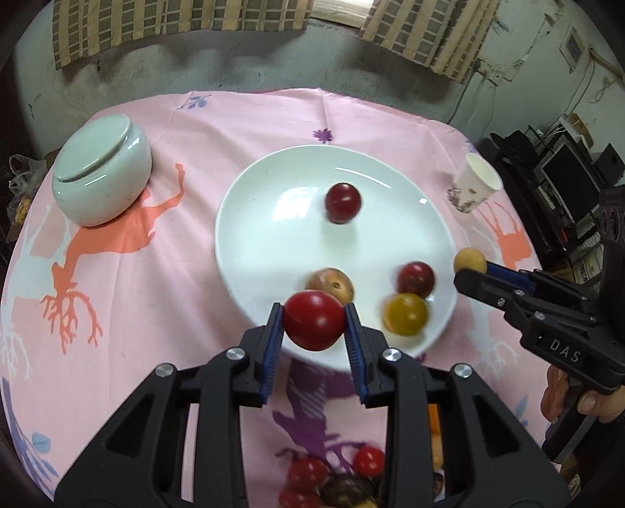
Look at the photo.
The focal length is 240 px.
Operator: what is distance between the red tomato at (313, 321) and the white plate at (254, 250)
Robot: 0.130 meters
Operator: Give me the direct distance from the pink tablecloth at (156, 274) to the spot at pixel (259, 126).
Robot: 0.245 meters
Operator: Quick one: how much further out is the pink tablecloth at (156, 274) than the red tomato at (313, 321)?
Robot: 0.079 meters
